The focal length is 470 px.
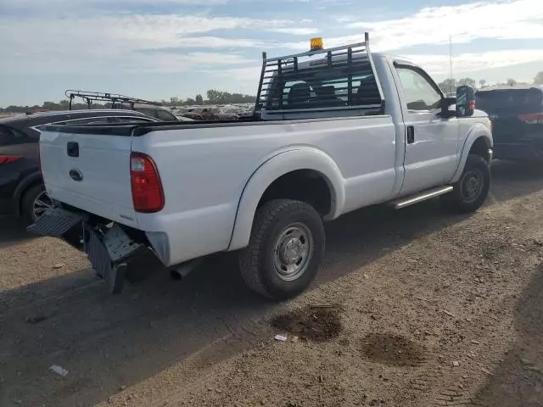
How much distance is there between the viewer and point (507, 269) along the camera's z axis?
4.43 metres

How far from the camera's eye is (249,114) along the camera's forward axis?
643cm

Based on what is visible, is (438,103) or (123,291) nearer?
(123,291)

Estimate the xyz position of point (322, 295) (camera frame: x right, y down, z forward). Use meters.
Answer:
(0.45, 0.80, 4.06)

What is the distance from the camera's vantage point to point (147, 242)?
3.23m

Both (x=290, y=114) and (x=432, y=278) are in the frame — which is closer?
(x=432, y=278)

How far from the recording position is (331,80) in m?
5.29

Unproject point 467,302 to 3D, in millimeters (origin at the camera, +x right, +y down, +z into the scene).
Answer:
(1606, 812, 3822)

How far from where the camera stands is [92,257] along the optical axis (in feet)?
11.9

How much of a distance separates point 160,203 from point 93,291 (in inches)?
72.8

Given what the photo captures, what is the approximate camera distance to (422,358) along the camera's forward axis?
121 inches

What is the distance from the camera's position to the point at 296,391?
9.12 ft

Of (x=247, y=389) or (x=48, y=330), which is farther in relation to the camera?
(x=48, y=330)

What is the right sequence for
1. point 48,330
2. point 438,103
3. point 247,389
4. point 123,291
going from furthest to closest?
point 438,103
point 123,291
point 48,330
point 247,389

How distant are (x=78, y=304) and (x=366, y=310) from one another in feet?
8.06

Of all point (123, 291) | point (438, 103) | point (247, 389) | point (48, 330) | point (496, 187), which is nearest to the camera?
point (247, 389)

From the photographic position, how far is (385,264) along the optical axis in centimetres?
472

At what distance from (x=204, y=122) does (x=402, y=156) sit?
236cm

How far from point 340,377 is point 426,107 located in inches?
141

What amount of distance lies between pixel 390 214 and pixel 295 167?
322cm

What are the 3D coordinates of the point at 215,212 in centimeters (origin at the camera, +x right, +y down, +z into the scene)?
(-39, 6, 320)

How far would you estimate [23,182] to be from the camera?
5.94m

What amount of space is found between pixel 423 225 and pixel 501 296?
6.99 ft
